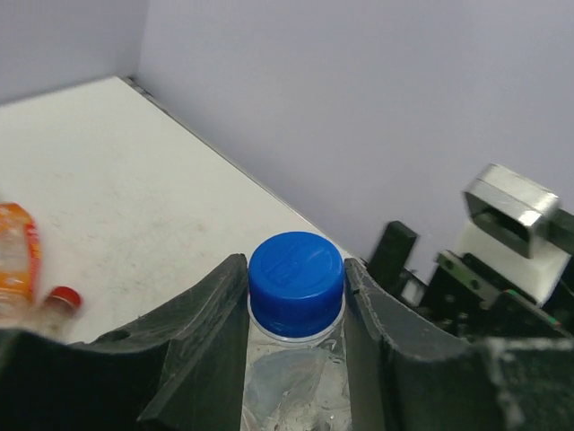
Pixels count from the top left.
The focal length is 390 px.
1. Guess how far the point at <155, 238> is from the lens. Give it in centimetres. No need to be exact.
Close to 62 cm.
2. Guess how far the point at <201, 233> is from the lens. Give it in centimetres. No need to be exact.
Close to 66 cm.
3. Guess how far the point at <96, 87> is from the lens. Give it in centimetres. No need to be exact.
Close to 80 cm.
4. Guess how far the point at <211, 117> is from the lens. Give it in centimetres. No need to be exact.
Close to 85 cm.
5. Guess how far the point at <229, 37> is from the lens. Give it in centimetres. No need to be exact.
Close to 74 cm.
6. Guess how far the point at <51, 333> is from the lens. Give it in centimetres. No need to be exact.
Close to 44 cm.
